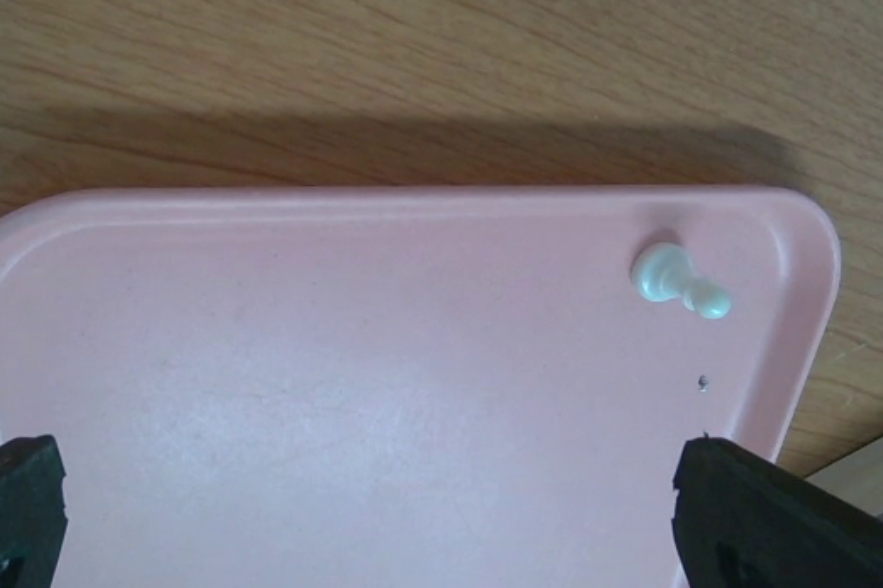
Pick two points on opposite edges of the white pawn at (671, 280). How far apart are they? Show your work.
Real size: about 2.3 cm
Edge pixels: (643, 253), (710, 318)
Size in pixels = sqrt((710 - 643)^2 + (318 - 253)^2) = 93 px
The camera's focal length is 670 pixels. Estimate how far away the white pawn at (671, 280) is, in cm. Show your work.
Depth = focal length * real size / size in pixels = 670 * 2.3 / 93 = 16.6 cm
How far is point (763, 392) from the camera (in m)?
0.199
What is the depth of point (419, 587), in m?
0.194
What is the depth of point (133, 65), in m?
0.123
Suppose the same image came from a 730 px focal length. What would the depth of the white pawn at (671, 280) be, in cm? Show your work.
Depth = focal length * real size / size in pixels = 730 * 2.3 / 93 = 18.1 cm
